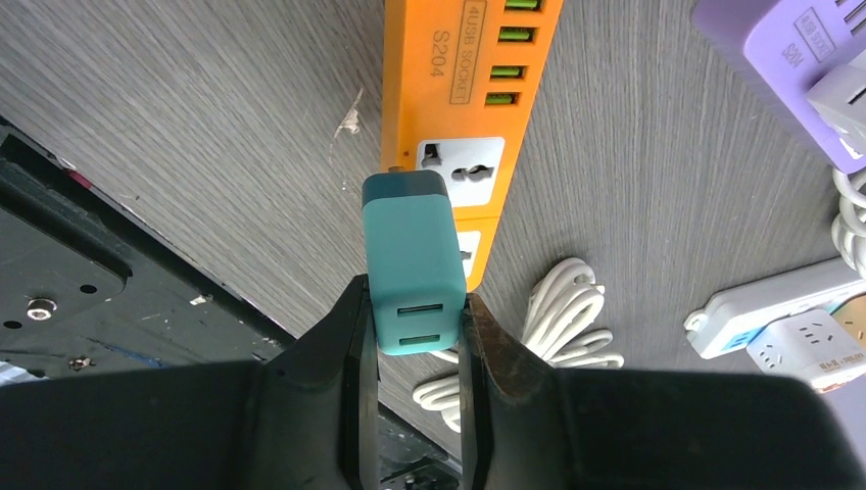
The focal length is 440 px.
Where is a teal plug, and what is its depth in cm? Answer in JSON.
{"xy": [410, 234], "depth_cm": 12.2}
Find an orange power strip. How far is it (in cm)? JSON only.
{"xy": [467, 46], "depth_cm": 13.5}
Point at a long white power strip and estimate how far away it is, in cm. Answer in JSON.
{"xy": [816, 286], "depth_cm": 38.5}
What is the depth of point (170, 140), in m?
0.17
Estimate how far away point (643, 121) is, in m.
0.22
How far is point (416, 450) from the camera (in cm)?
49.0
